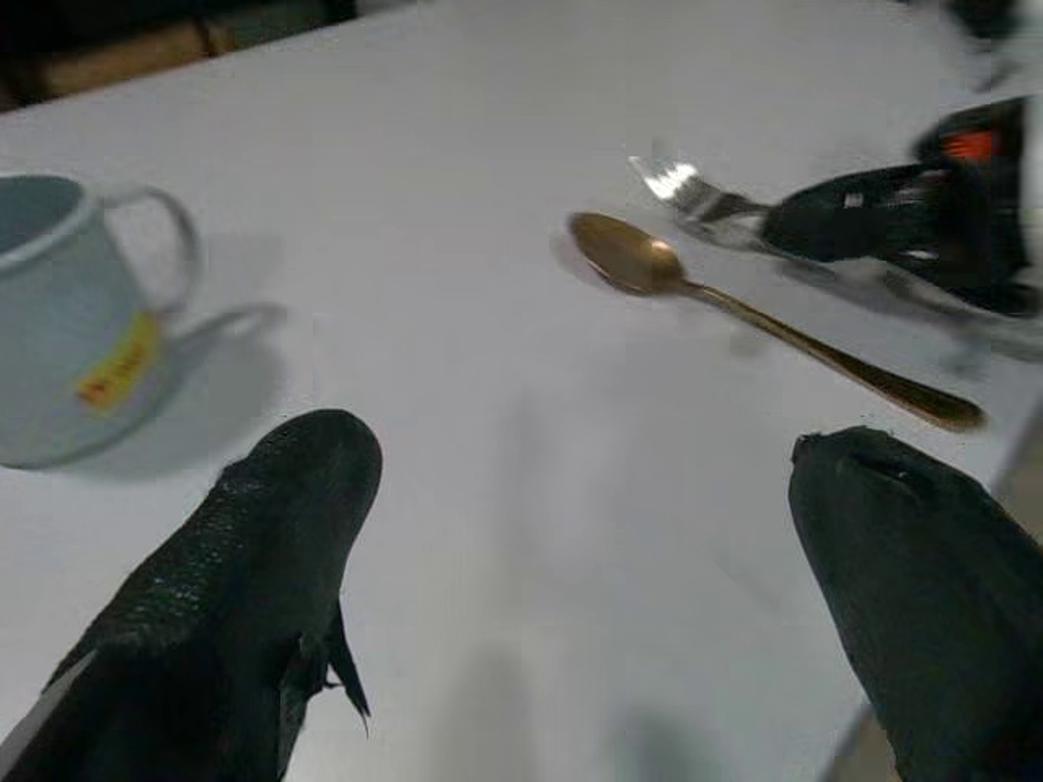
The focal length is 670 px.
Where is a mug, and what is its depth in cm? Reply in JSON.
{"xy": [85, 357], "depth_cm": 22.1}
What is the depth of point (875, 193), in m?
0.25
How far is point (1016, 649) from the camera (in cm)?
6.1
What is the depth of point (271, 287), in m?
0.32
